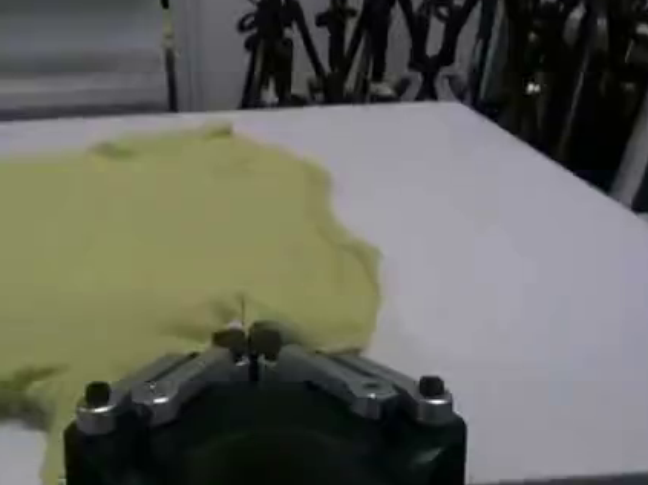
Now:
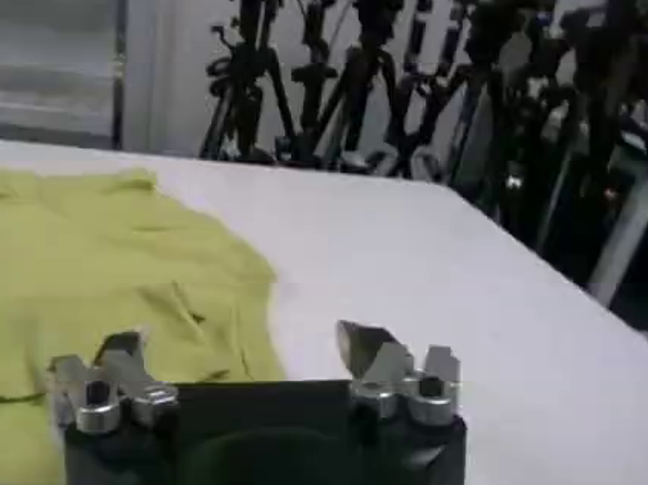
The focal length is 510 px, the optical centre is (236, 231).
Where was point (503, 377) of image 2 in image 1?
[491, 223]
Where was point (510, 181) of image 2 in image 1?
[530, 88]
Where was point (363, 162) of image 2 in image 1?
[391, 91]
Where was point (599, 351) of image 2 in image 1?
[565, 202]
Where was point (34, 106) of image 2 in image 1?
[97, 85]
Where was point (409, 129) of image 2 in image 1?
[431, 52]
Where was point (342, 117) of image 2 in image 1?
[366, 51]
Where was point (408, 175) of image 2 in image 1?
[434, 96]
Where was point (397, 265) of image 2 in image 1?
[419, 166]
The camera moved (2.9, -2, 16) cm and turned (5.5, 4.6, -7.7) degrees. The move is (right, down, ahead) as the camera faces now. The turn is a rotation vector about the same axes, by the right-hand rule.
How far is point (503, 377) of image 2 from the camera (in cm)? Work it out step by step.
Match in image 1: (491, 223)
Lens distortion: small
With the camera's turn undone = (491, 223) rotated by (-5.5, -4.6, 7.7) degrees = (439, 302)
Shift in y = 302 - 377 = -75 px
Pixels from centre = 302 - 231 = 71 px
Depth = (focal length · move down - pixels from centre · move ahead) / shift = (510 · (-2) - 71 · 16) / (-75) = (-1020 - 1136) / (-75) = -2156 / (-75) = 28.7 cm
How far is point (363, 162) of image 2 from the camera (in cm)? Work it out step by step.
Match in image 1: (391, 91)
Lens distortion: small
With the camera's turn undone = (391, 91) rotated by (-5.5, -4.6, 7.7) degrees = (358, 163)
Shift in x = 358 - 363 = -5 px, too small to triangulate
Estimated depth ≈ 124.8 cm
